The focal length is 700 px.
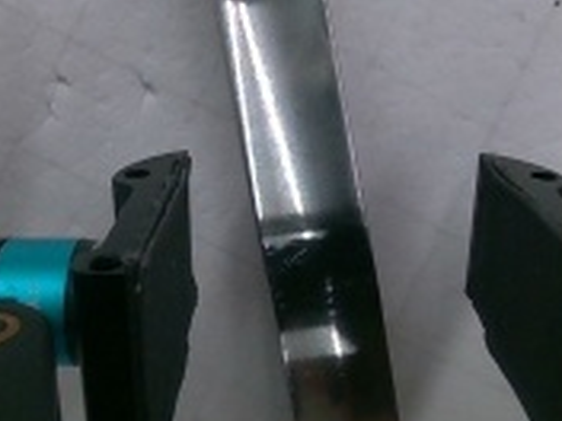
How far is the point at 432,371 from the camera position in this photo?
0.403 feet

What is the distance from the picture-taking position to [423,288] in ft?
0.398

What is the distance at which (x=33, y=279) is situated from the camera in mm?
73

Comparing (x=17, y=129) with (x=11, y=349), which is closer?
(x=11, y=349)

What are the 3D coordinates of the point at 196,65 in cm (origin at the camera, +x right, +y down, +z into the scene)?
(-1.4, -2.4, 11.4)

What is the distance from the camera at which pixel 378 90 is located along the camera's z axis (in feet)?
0.386

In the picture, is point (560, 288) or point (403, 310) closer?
point (560, 288)

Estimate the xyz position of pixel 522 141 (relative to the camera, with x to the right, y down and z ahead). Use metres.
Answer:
(0.042, -0.012, 0.121)

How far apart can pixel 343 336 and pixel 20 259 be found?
1.75 inches

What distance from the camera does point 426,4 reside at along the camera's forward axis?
11.7 cm

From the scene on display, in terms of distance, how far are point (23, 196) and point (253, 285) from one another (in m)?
0.041

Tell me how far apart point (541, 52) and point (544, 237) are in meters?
0.053

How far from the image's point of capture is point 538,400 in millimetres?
82

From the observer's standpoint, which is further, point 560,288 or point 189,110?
point 189,110

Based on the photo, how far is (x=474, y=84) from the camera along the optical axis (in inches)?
4.68

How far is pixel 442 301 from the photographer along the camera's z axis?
0.400 feet

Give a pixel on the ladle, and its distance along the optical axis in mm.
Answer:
[308, 272], 99 mm

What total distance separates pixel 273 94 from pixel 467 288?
0.156ft
